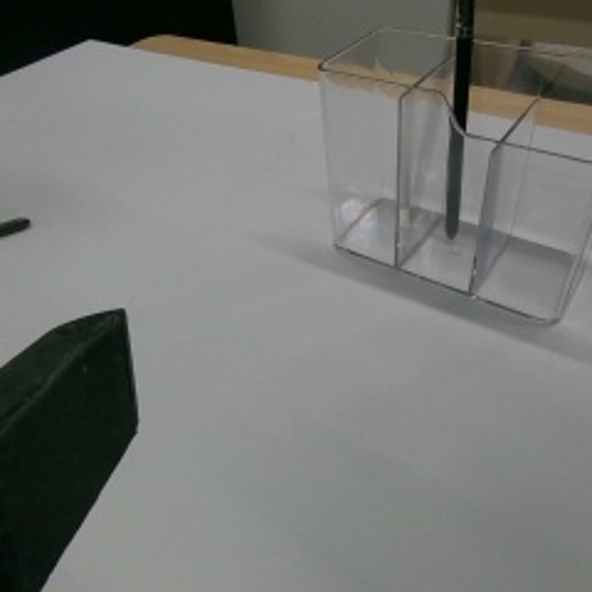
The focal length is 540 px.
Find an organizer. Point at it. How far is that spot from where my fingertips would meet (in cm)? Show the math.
Where the fingertips would meet: pixel (371, 336), depth ~ 11.2 cm
Organizer: pixel (558, 102), depth ~ 24.1 cm
Forward = object depth - fingertip depth = 24.1 - 11.2 = 12.9 cm
Right of the fingertips ~ 9.5 cm
Down from the fingertips ~ -9.7 cm
Straight-line distance = sqrt(forward**2 + right**2 + down**2) = sqrt(12.9**2 + 9.5**2 + (-9.7)**2) = 18.7 cm
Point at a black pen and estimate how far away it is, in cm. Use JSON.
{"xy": [460, 50], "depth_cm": 24.5}
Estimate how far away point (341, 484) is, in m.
0.200
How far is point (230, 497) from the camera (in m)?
0.199
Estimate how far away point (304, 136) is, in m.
0.405
